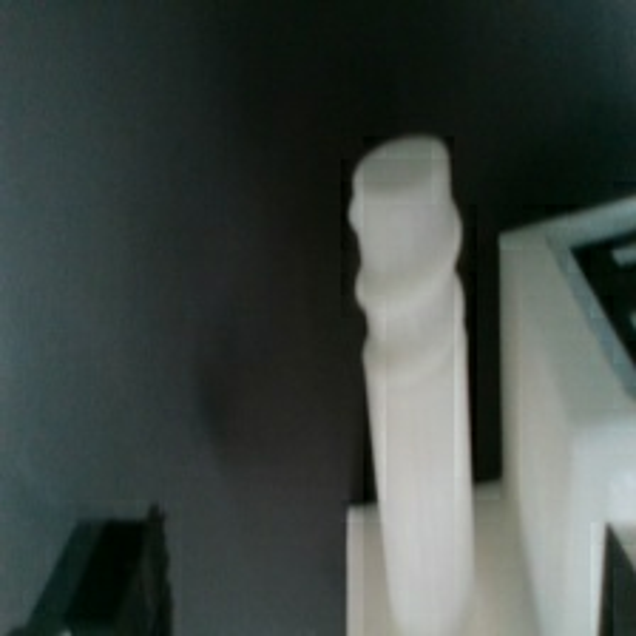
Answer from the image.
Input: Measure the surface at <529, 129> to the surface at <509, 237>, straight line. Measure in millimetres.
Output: 11 millimetres
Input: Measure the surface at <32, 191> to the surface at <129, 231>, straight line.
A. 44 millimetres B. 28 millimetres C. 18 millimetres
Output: C. 18 millimetres
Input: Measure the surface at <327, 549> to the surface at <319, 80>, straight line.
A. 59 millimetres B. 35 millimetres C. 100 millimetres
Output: A. 59 millimetres
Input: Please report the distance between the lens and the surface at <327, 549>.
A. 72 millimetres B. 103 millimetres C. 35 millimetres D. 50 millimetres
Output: B. 103 millimetres
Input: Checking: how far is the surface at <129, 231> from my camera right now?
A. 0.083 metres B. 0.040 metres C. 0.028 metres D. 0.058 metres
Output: A. 0.083 metres
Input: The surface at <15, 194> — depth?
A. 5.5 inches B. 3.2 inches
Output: B. 3.2 inches
